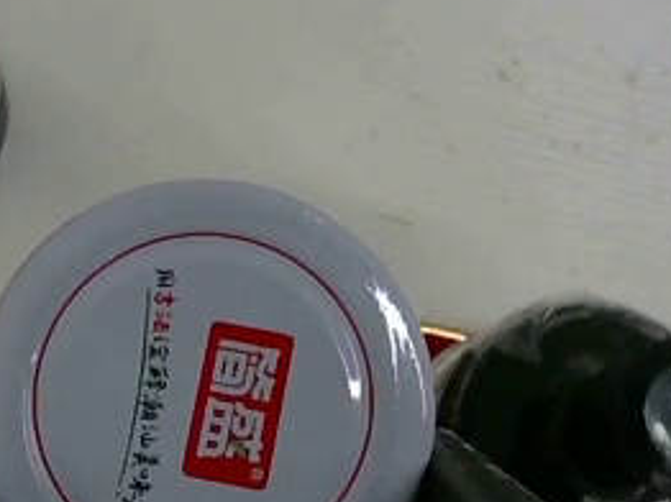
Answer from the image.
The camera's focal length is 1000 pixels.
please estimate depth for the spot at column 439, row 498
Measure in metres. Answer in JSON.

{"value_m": 0.126}

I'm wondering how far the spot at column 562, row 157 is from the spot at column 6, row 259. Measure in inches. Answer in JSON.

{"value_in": 7.1}

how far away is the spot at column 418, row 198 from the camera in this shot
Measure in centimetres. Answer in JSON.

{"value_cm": 32.1}

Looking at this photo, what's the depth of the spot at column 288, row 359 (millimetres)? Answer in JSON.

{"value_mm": 132}

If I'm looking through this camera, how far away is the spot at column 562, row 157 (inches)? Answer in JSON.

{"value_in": 13.2}

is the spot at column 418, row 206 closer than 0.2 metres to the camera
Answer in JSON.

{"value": false}

